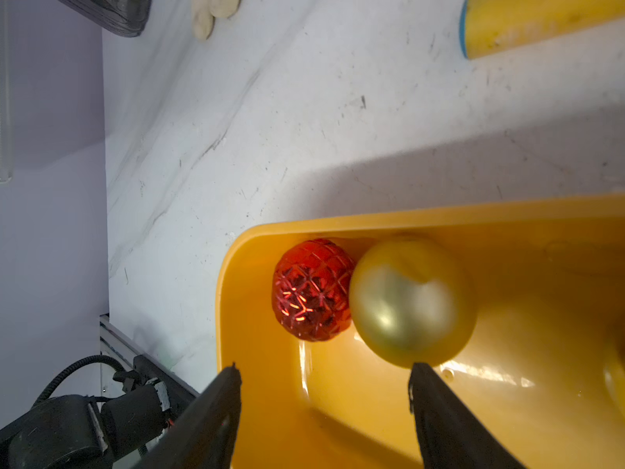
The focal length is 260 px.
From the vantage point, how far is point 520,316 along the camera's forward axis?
0.125 m

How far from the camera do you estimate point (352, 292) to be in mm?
130

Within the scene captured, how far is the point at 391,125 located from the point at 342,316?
0.370 feet

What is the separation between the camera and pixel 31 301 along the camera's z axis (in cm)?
49.9

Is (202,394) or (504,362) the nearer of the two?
(202,394)

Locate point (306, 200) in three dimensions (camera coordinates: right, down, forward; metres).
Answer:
(-0.004, -0.025, 0.207)

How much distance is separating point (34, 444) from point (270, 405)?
0.258 meters

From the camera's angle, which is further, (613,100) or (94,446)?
(94,446)

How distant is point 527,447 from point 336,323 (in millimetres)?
107

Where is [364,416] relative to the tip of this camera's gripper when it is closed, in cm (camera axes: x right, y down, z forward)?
(3.1, 6.7, 8.5)

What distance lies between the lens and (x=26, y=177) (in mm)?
478

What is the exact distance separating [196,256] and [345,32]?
0.856 feet

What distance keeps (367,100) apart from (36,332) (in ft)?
2.252

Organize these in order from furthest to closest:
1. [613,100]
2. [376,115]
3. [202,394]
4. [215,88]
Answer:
[215,88] → [376,115] → [613,100] → [202,394]

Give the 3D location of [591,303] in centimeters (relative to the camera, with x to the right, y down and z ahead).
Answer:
(12.2, 2.8, 10.9)

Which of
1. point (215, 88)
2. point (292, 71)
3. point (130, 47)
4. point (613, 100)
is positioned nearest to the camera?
point (613, 100)

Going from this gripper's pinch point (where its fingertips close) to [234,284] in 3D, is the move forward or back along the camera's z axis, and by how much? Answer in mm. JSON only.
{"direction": "forward", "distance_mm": 77}

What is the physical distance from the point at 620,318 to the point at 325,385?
16.9 centimetres

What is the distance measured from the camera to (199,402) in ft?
0.252

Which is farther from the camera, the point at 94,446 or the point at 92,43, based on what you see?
the point at 92,43

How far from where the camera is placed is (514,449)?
128mm

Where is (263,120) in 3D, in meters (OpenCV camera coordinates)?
(-0.043, -0.095, 0.236)

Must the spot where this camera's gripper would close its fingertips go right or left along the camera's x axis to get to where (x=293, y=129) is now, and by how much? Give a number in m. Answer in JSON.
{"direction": "left", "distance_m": 0.019}

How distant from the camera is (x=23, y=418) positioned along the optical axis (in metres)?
0.282

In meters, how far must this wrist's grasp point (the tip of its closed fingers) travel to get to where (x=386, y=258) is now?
0.054

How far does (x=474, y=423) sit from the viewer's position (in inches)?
2.59

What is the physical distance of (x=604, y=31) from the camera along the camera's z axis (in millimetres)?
103
